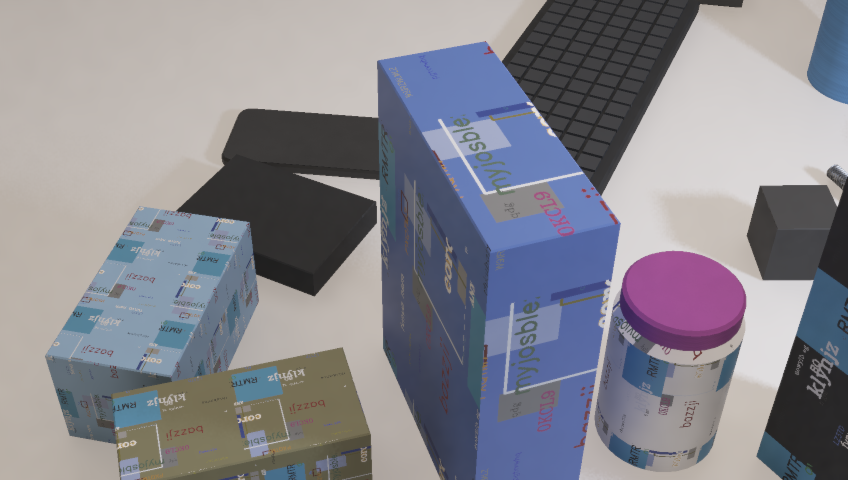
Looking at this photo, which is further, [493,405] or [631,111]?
[631,111]

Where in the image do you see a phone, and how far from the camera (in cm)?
(307,142), 87.6 cm

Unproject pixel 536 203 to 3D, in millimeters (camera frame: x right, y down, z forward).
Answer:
(49, -16, 492)

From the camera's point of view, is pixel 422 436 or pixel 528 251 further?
pixel 422 436

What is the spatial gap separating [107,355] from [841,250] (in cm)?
38.9

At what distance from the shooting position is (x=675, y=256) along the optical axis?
617 millimetres

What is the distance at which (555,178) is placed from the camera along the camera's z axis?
1.658 ft

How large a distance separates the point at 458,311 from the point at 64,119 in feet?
1.655

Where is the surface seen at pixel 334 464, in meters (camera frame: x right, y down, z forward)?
(-0.046, 0.117, 0.583)

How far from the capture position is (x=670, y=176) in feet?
2.826

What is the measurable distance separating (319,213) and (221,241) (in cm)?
11.2

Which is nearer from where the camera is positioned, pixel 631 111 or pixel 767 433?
pixel 767 433

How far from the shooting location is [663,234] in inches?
31.89

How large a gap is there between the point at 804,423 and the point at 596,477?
0.119 metres

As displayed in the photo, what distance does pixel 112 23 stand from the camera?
102.5cm

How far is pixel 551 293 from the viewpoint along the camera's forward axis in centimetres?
49.8

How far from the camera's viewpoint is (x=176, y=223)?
2.314 feet

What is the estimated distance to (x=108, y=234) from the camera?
80.4 centimetres
